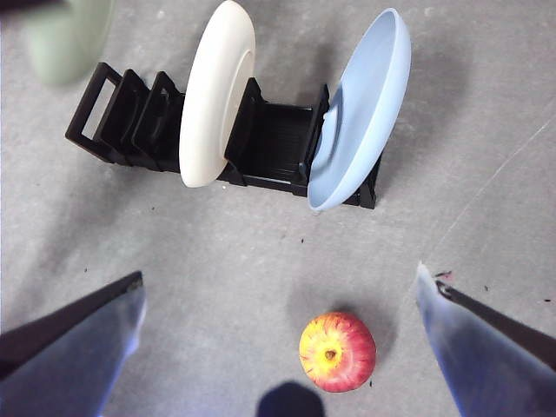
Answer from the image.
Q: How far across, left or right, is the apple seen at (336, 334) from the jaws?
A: 1.2 cm to the right
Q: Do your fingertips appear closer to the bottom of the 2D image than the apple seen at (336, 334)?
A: no
